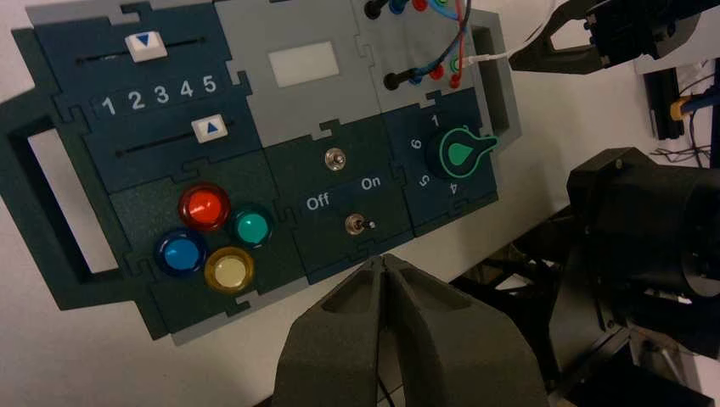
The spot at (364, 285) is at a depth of 108 mm.
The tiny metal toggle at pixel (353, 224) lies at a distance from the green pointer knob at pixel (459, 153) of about 107 mm.
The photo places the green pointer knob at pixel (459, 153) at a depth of 306 mm.
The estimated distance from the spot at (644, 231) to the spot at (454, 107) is 209 mm.
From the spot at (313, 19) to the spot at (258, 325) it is 273 mm.
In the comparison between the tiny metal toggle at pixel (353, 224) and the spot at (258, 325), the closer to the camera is the tiny metal toggle at pixel (353, 224).
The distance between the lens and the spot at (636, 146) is 580 mm.
